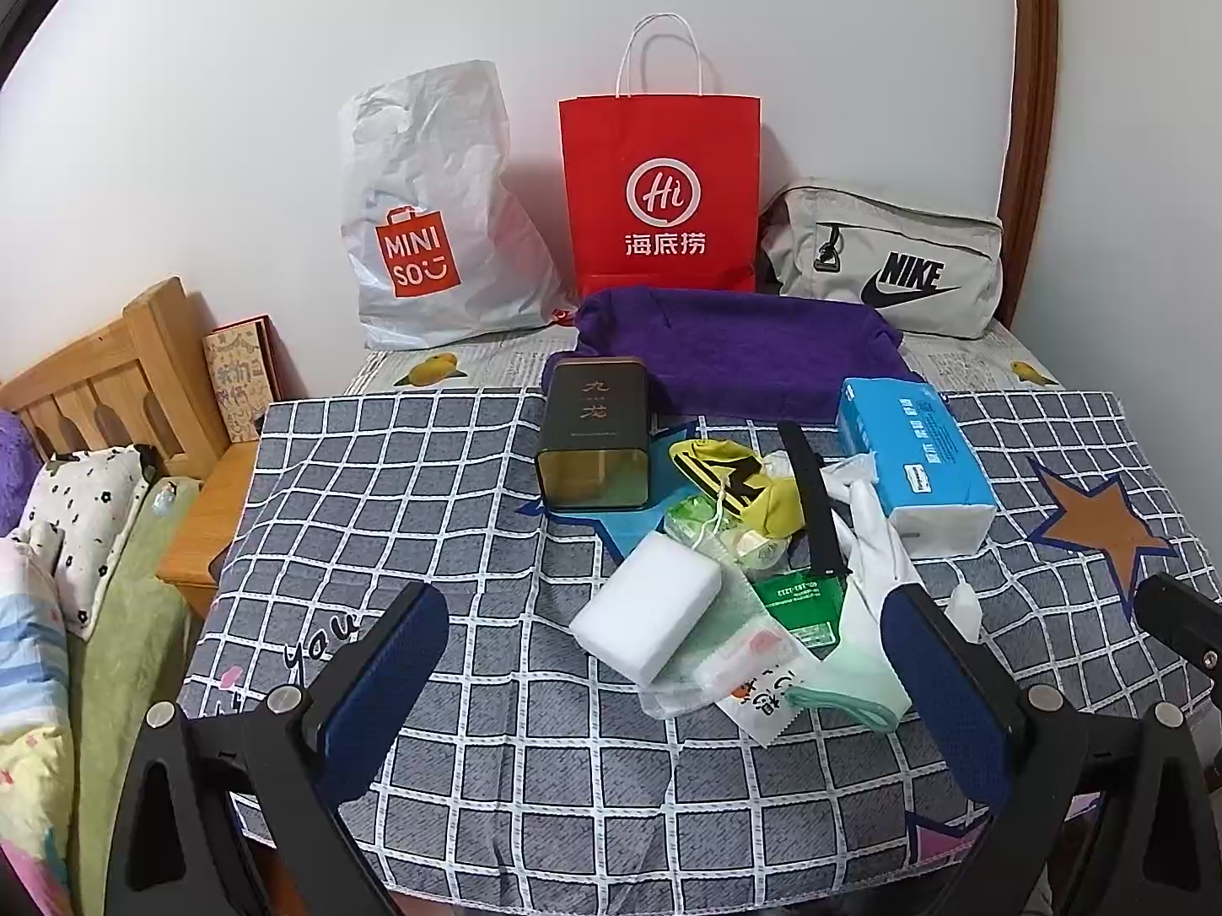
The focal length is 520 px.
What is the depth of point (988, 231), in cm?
58.9
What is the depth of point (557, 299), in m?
0.629
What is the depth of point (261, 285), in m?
0.644
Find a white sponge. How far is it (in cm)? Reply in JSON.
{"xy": [663, 585], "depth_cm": 28.3}
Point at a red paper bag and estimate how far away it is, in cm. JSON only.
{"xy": [663, 170], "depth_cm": 53.6}
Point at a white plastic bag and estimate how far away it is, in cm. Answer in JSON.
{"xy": [447, 255], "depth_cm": 49.1}
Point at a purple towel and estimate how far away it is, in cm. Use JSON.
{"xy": [718, 353], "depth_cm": 55.6}
